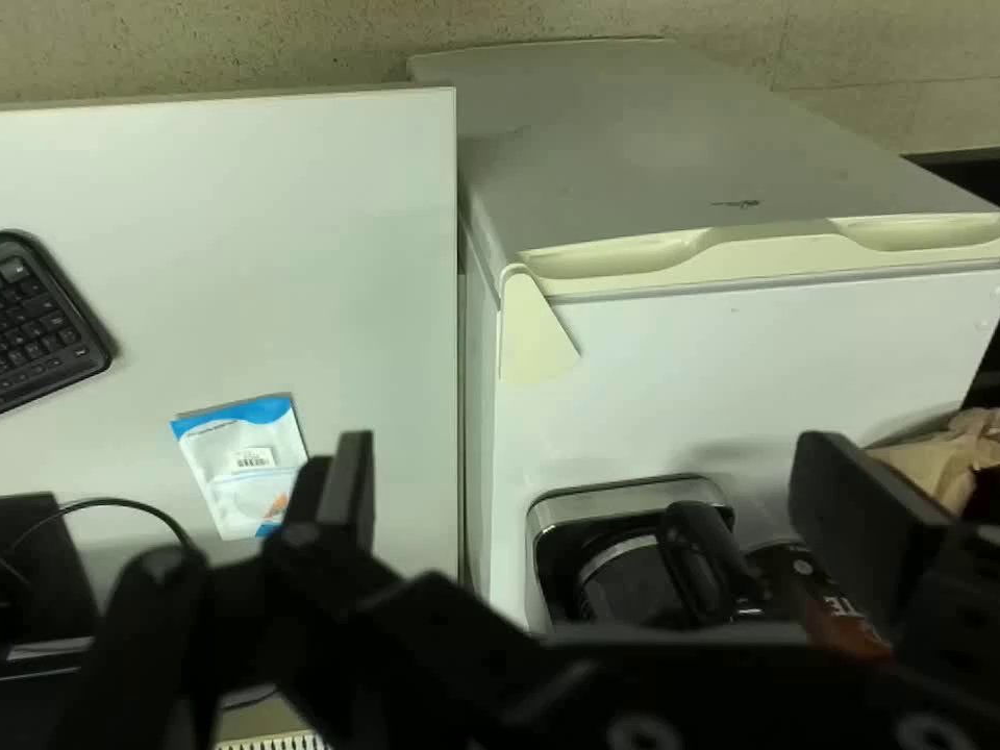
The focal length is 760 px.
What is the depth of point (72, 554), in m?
0.954
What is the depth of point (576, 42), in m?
1.361
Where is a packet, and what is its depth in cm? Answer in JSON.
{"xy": [247, 470], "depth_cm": 91.7}
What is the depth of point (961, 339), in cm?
74.5
